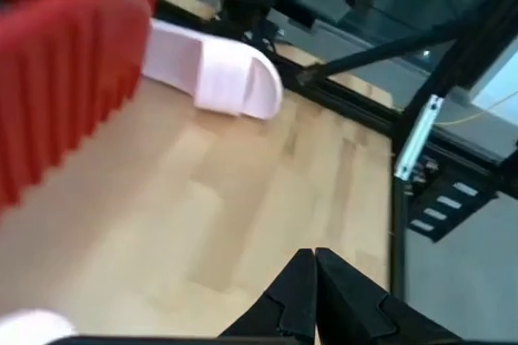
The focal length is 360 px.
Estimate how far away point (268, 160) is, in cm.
53.1
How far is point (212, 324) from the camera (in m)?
0.35
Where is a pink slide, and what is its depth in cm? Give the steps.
Location: (201, 62)
Edges: (204, 107), (223, 38)
Size in pixels = √((223 − 204)² + (107 − 38)²) = 72 px
Physical size ≈ 9.9 cm
Distance = focal length × physical size / size in pixels = 360 × 9.9 / 72 = 49.5 cm
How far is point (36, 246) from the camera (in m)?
0.34
